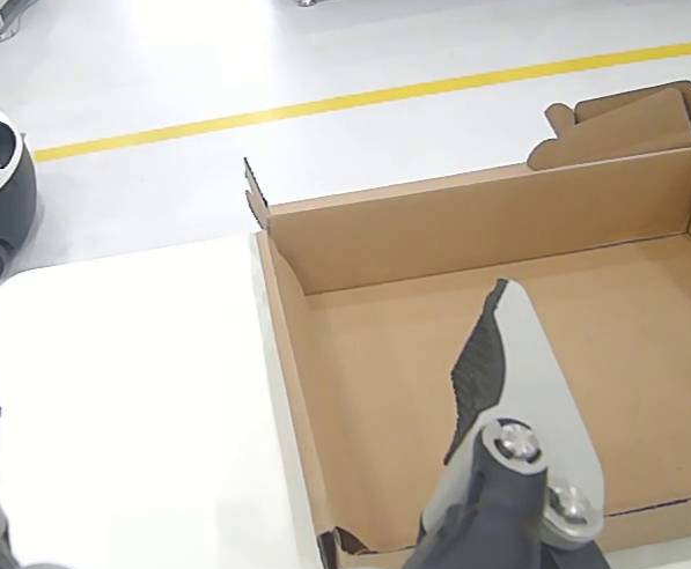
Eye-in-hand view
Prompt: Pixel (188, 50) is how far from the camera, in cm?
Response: 252.1 centimetres

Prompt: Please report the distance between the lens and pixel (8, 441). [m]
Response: 0.328 metres

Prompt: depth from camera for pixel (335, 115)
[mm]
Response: 2030 millimetres

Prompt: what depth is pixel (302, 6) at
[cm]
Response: 282.8 centimetres

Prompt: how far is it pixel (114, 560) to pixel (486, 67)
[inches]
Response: 90.6 inches

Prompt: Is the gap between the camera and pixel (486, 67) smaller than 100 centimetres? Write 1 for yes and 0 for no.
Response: 0

